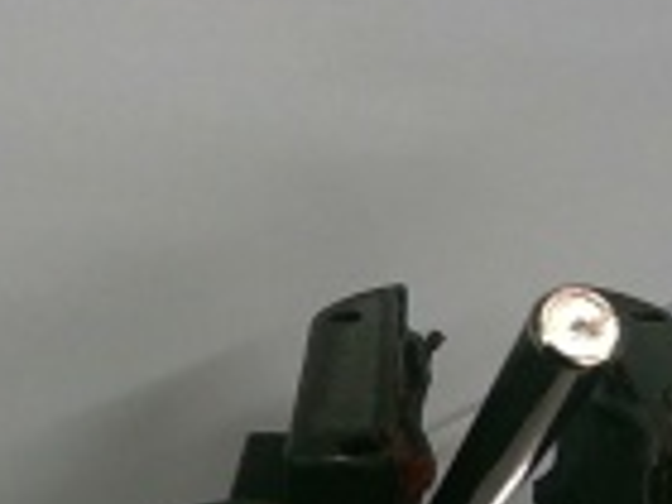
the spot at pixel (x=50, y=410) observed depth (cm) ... 13.2
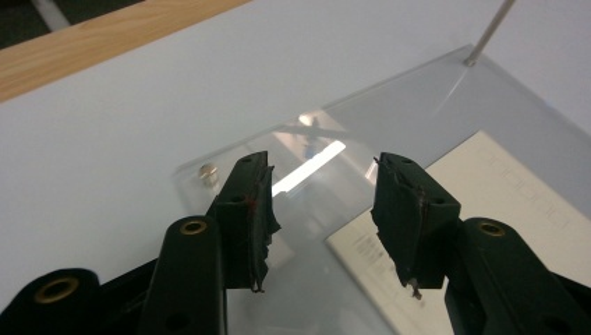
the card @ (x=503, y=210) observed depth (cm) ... 17.6
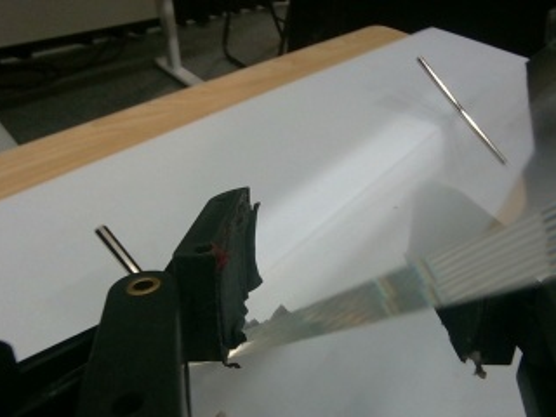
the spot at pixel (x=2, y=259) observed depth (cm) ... 21.9
